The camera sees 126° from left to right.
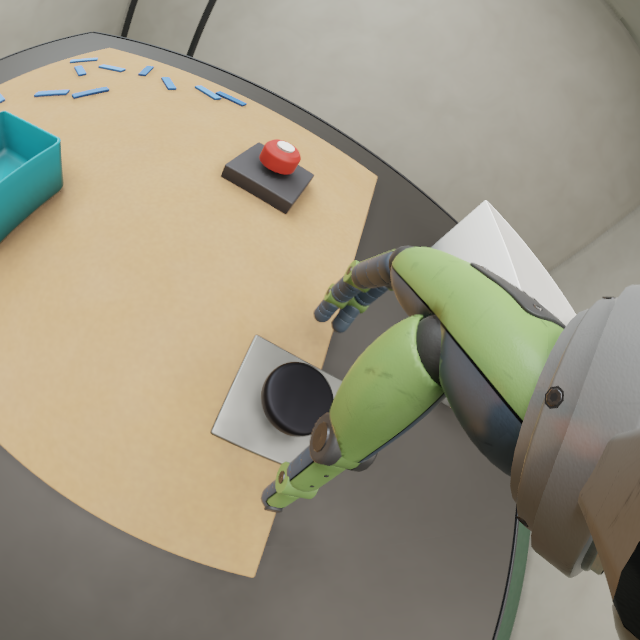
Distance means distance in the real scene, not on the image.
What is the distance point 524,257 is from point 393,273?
0.458 meters

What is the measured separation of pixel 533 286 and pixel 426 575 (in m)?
0.508

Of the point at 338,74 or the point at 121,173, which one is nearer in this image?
the point at 121,173

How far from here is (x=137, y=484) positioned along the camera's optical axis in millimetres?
132

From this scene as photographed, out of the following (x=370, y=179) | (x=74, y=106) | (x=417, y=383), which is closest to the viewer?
(x=417, y=383)

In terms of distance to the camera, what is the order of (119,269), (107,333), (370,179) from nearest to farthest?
(107,333), (119,269), (370,179)

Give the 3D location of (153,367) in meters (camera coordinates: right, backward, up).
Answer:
(-0.112, -0.172, -0.032)

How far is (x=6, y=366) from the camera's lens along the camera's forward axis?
11.0 centimetres

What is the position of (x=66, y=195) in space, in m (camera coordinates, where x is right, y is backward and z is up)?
(-0.236, -0.180, 0.116)

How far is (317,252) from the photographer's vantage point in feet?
1.007

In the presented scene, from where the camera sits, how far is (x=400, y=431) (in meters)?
0.087

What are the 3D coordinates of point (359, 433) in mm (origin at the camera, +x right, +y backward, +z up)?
(13, -90, -37)

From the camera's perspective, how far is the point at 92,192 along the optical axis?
0.196 meters

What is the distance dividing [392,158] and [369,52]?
0.937 metres

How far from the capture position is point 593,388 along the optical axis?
29 millimetres

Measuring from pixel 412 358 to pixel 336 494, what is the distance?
181mm

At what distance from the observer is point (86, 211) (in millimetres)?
187

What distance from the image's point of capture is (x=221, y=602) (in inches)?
4.75

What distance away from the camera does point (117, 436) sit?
139mm

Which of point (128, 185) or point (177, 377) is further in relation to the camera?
point (128, 185)

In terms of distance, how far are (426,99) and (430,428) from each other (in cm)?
237.8

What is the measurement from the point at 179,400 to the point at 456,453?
297 mm

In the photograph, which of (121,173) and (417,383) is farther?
(121,173)
